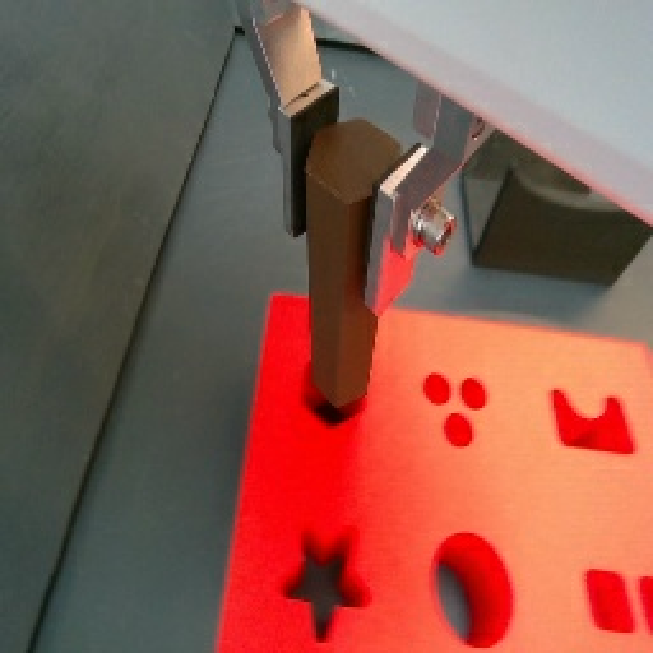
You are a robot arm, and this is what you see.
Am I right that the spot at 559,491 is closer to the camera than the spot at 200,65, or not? yep
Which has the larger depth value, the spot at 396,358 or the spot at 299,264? the spot at 299,264
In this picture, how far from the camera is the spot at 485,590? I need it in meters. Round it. 0.20 m
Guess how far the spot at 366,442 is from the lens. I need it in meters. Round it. 0.20 m
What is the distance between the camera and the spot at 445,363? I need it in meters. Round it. 0.23 m
